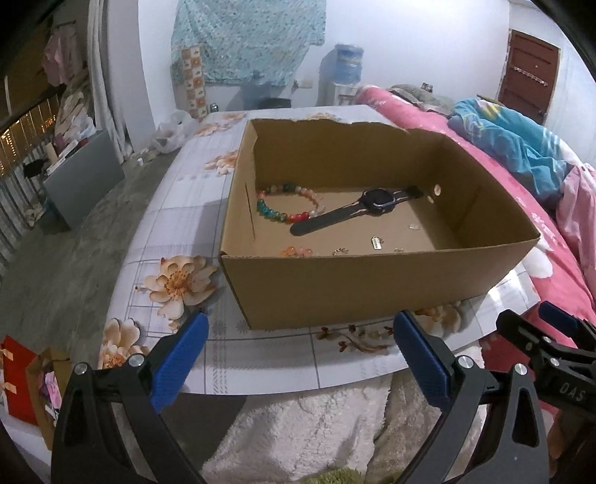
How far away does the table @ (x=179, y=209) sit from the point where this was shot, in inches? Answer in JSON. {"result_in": 12.0}
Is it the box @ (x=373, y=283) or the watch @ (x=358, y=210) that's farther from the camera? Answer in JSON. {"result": "watch"}
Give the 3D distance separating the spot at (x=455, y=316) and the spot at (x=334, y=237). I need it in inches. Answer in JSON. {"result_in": 6.9}
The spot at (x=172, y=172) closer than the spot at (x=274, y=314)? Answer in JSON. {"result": false}
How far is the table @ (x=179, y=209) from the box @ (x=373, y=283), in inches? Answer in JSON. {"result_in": 11.4}
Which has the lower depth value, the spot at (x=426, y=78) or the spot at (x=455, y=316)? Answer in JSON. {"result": "spot at (x=455, y=316)"}
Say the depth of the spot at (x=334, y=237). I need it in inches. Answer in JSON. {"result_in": 10.9}
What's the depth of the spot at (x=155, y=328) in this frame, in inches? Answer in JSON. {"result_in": 7.5}
